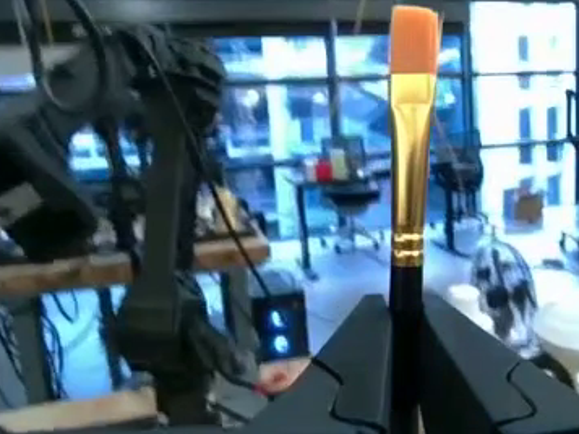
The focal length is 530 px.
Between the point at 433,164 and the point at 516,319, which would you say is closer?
the point at 516,319

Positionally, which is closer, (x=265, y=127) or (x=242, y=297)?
(x=242, y=297)

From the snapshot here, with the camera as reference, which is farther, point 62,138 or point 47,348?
point 47,348

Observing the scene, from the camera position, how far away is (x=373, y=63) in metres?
4.573

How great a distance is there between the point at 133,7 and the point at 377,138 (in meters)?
2.188

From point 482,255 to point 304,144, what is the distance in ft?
8.090

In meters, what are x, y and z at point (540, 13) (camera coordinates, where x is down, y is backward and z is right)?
(-1.873, -4.603, 2.302)

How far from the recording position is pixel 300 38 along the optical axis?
176.90 inches

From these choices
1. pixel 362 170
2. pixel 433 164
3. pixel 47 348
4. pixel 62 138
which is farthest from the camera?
pixel 433 164

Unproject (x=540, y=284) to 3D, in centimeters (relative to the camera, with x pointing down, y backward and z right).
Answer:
(44.0, -326.7, 164.9)

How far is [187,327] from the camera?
1.651ft

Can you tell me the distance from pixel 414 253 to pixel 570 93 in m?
4.966

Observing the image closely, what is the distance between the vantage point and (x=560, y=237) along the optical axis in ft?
13.661

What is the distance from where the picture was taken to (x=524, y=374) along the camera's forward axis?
67 millimetres

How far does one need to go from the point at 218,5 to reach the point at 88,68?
4.241 m

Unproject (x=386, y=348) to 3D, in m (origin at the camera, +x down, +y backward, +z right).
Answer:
(0.020, -0.078, 0.015)

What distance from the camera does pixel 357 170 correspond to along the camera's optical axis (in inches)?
159.70

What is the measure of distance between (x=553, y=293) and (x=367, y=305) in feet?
11.163

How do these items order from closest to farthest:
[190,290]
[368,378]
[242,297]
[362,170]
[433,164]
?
[368,378] → [190,290] → [242,297] → [362,170] → [433,164]

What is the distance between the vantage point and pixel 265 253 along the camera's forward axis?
1557 mm

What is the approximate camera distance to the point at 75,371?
8.774ft

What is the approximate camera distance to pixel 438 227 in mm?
4830

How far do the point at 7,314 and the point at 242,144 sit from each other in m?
3.124
